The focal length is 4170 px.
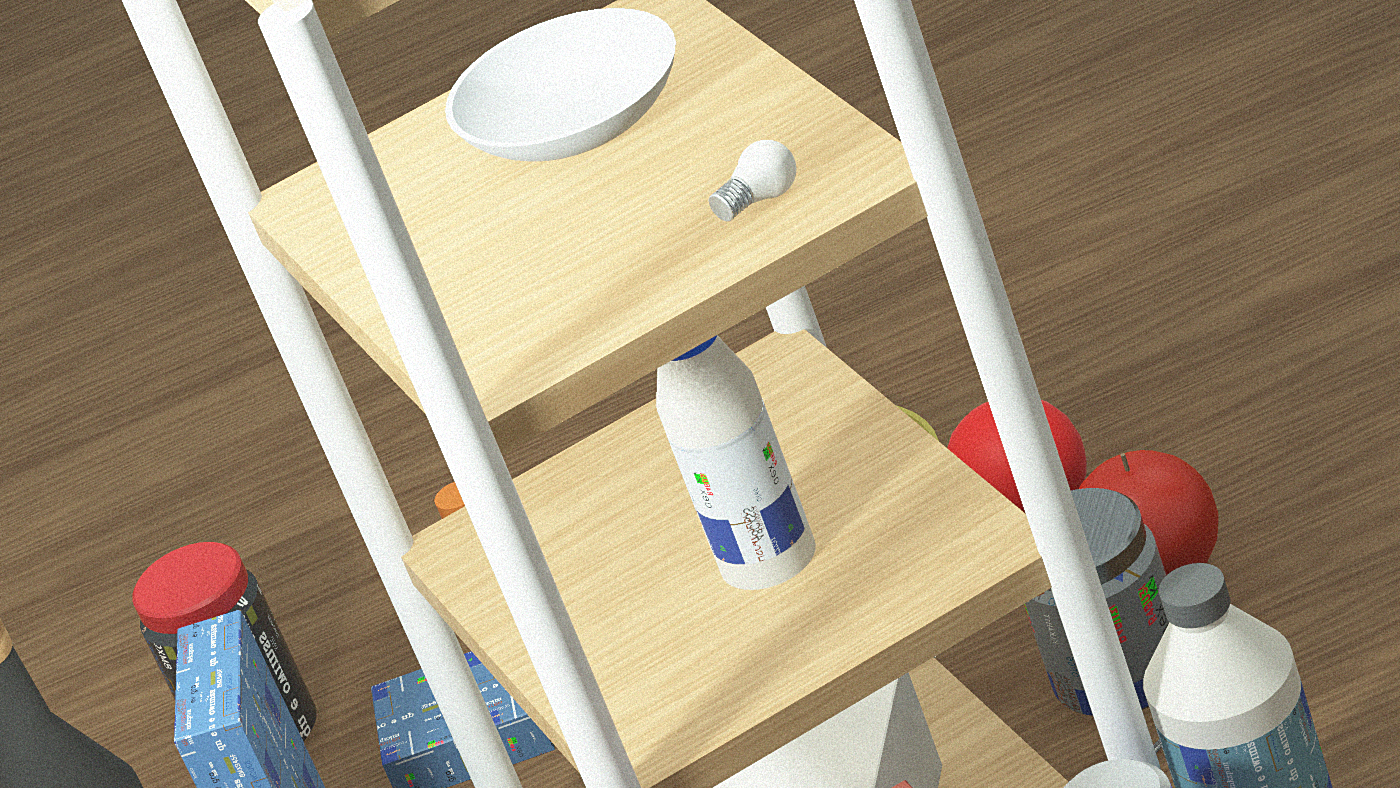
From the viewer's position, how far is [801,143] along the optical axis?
5.844ft

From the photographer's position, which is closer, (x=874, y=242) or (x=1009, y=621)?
(x=874, y=242)

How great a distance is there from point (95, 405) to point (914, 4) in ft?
1.93

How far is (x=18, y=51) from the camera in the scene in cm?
306.9

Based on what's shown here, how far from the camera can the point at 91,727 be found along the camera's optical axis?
235.0cm

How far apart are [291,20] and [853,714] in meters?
0.58

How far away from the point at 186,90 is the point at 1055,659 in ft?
1.75

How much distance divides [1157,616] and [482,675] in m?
0.38

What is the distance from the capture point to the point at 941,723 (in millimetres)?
2095

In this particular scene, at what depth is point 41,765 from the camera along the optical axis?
1.93m

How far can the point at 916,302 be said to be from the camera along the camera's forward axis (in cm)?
243.9

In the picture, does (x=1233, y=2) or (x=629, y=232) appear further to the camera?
(x=1233, y=2)

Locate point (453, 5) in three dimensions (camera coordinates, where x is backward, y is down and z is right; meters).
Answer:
(-2.917, -0.271, -0.172)

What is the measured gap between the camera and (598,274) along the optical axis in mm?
1746

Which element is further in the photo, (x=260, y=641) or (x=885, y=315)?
(x=885, y=315)

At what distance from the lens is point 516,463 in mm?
2432

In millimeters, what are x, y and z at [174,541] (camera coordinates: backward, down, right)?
(-2477, 88, -312)
